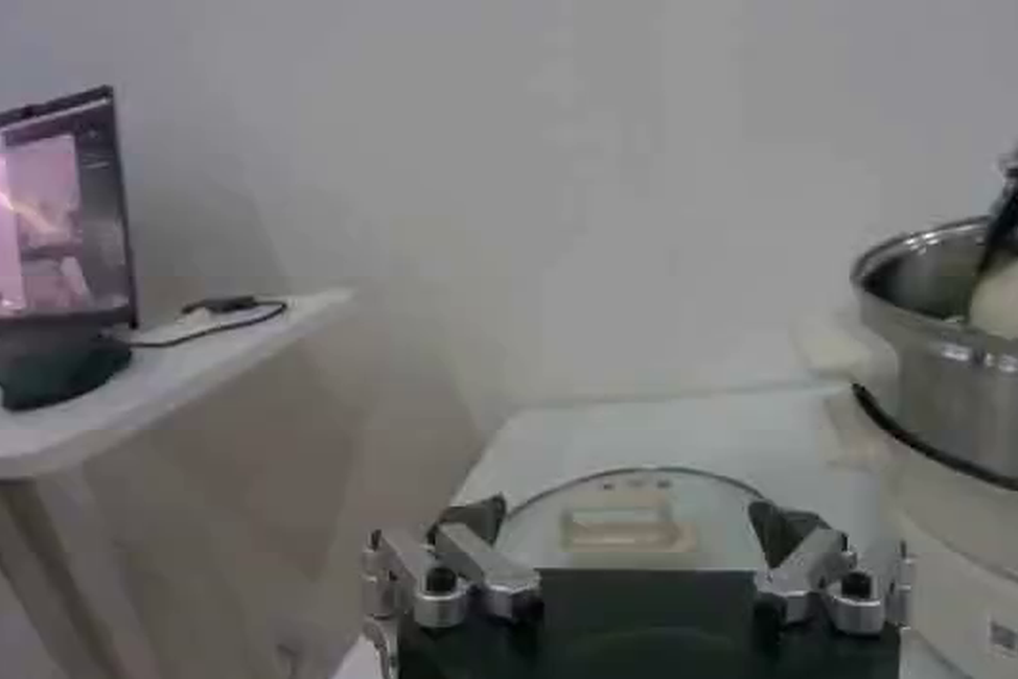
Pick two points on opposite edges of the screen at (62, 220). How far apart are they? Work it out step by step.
True size ~ 25.9 cm
Opposite edges: (61, 99), (64, 323)
Size in the image = sqrt((64 - 61)**2 + (323 - 99)**2) = 224 px
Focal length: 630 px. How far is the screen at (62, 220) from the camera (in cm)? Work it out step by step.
Depth = focal length * true size / size in the image = 630 * 25.9 / 224 = 72.8 cm
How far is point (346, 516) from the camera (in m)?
1.018
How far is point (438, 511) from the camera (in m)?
0.970
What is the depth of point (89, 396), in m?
0.496
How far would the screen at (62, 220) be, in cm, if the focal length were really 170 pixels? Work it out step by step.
Depth = focal length * true size / size in the image = 170 * 25.9 / 224 = 19.7 cm
